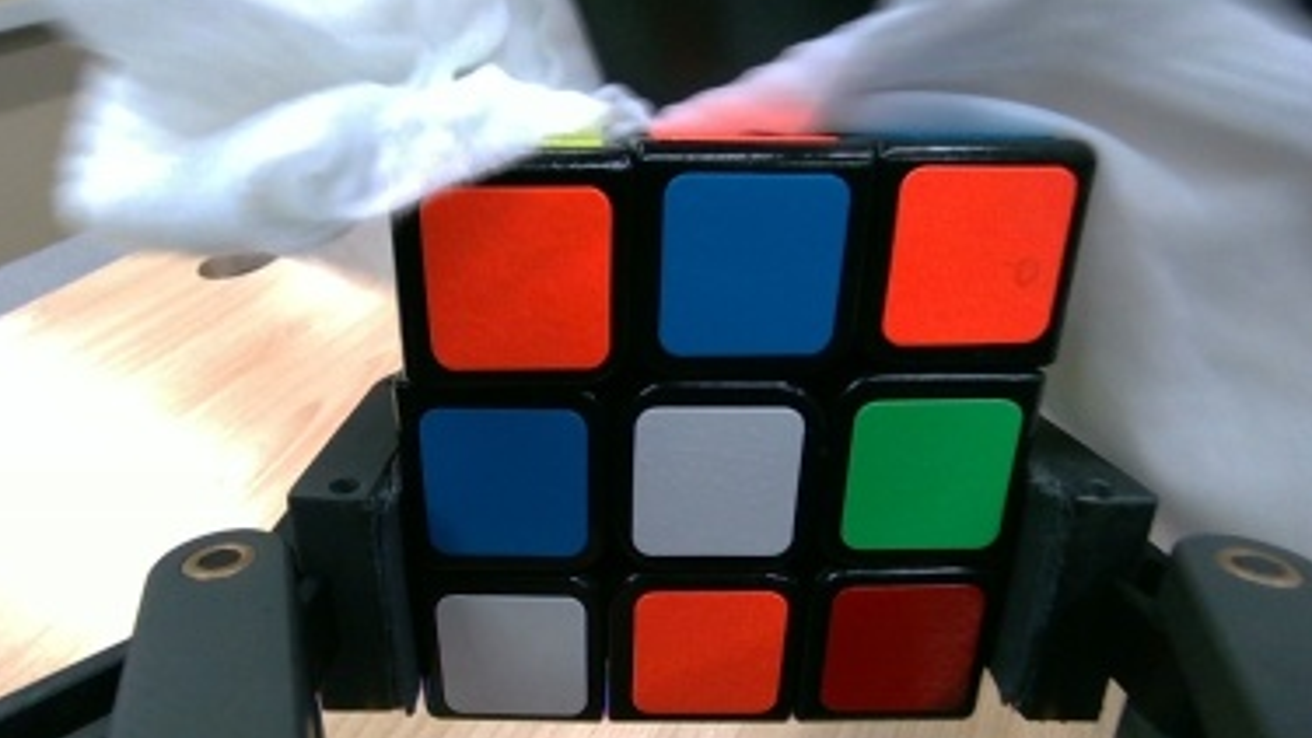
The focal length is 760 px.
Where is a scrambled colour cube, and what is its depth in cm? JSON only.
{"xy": [725, 452], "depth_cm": 7.5}
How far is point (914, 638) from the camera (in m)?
0.081
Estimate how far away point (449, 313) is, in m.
0.071
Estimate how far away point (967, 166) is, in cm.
6.7
